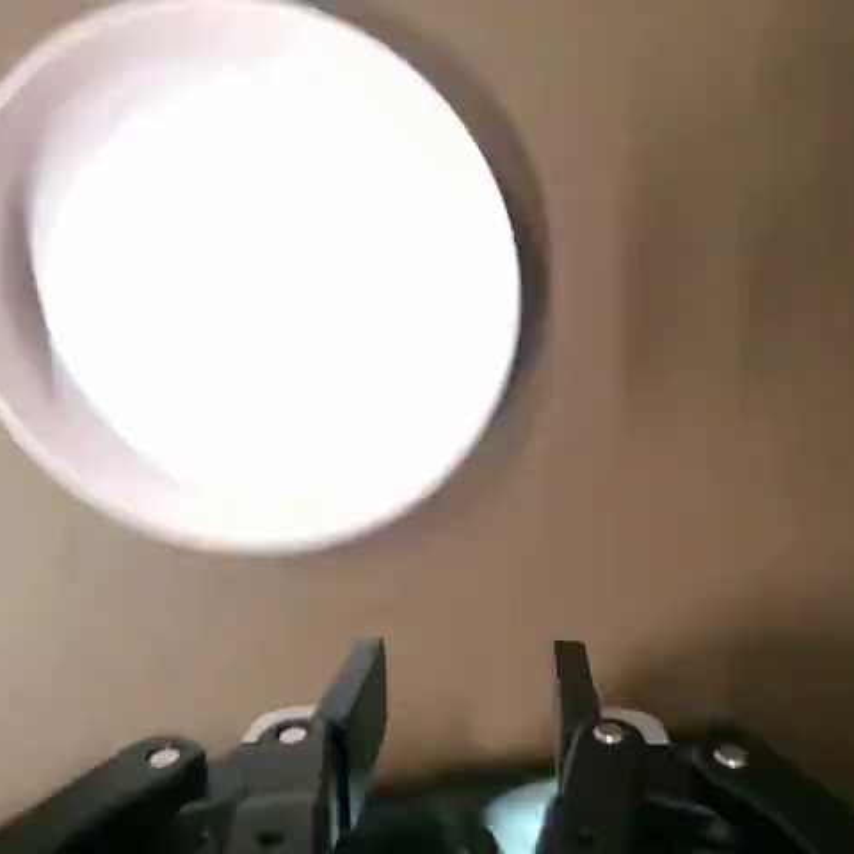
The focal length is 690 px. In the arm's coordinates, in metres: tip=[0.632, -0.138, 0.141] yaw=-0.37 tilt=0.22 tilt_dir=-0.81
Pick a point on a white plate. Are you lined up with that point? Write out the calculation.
White plate: at (251, 221)
Going straight down, the gripper lands at: (424, 499)
Gap right in the picture ≈ -0.058 m
Gap up in the picture ≈ 0.110 m
Picture right, in the arm's axes = (cos(yaw), sin(yaw)) = (cos(-0.37), sin(-0.37)) = (0.932, -0.362)
Picture up, in the arm's axes = (-sin(yaw), cos(yaw)) = (0.362, 0.932)
Move = gap right × picture right + gap up × picture up = -0.058 × (0.932, -0.362) + 0.110 × (0.362, 0.932) = (-0.014, 0.124) m
Goal = tip + move = (0.632, -0.138) + (-0.014, 0.124) = (0.618, -0.014) m
Distance to move = √((-0.014)² + 0.124²) = 0.125 m
Lined up (within 0.02 m)? 0.125 ≥ 0.02, so no
